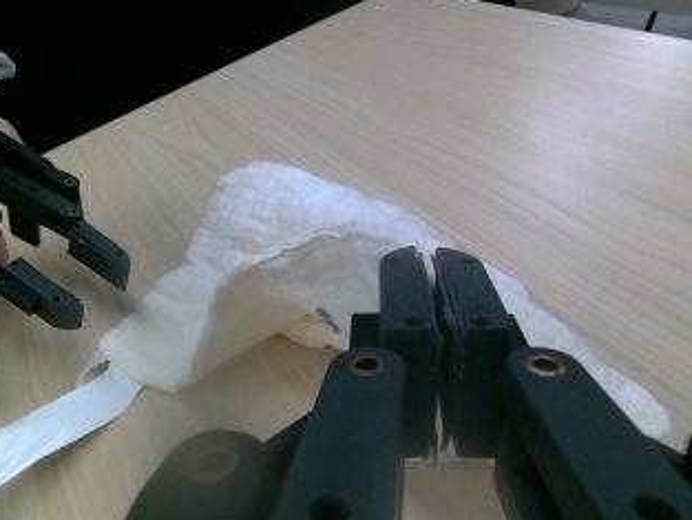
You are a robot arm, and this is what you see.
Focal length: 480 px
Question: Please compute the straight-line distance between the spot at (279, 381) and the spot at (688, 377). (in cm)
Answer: Approximately 18.2 cm.

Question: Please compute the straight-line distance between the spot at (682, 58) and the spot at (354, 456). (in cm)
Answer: Approximately 43.6 cm.

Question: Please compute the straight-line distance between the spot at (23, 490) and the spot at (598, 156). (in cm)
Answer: Approximately 36.3 cm.

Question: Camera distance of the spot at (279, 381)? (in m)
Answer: I'd say 0.239 m.

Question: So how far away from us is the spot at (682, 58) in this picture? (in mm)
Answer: Roughly 352 mm.

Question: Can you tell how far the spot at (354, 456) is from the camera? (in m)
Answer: 0.052 m from the camera.

